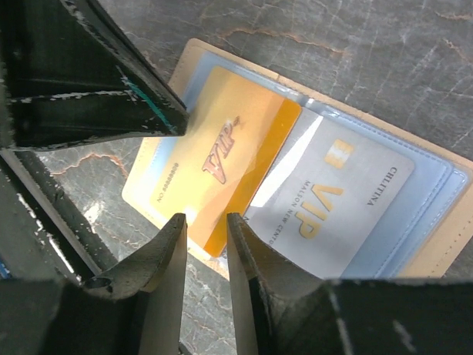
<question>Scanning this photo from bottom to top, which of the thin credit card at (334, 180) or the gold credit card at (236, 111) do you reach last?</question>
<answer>the gold credit card</answer>
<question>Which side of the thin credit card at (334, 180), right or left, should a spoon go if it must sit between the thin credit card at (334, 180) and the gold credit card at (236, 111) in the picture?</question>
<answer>left</answer>
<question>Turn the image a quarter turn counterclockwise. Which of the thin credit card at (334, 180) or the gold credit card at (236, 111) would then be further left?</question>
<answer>the gold credit card</answer>
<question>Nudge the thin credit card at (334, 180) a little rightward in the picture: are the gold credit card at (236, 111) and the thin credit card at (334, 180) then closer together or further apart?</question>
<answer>further apart</answer>
